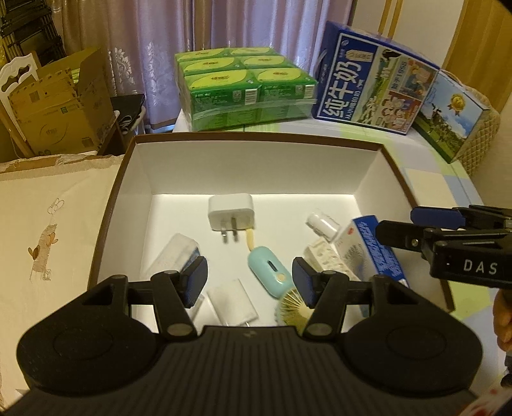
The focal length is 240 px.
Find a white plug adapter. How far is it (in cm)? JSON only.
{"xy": [231, 211], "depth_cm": 29.4}
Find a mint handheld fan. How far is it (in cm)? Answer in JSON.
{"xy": [269, 275], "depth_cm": 26.6}
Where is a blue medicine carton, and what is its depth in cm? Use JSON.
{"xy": [371, 253], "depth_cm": 25.2}
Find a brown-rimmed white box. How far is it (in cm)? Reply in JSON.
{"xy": [123, 213], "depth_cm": 23.3}
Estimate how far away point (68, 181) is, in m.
0.693
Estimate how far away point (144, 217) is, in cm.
30.9
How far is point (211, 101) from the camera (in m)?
0.390
